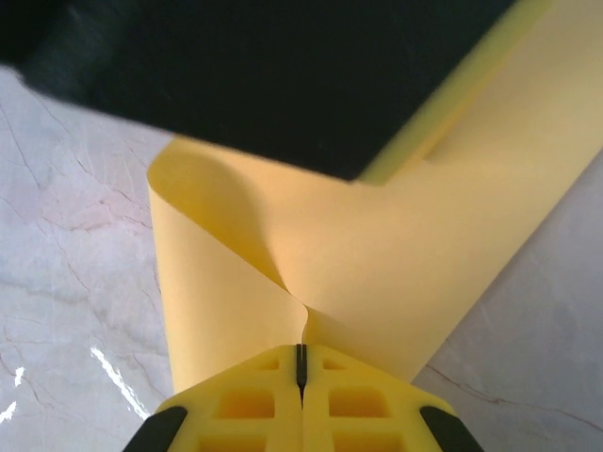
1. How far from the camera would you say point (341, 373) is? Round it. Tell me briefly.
0.07 meters, roughly.
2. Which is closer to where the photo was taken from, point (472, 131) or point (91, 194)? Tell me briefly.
Point (472, 131).
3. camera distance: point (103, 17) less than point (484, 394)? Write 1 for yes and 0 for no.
1
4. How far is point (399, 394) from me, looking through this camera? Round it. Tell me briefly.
Looks like 0.07 meters.
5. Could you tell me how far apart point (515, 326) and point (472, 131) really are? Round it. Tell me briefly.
Straight line: 0.04 meters.
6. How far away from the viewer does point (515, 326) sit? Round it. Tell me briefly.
Approximately 0.08 meters.
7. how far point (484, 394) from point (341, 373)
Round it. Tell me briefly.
~0.03 meters
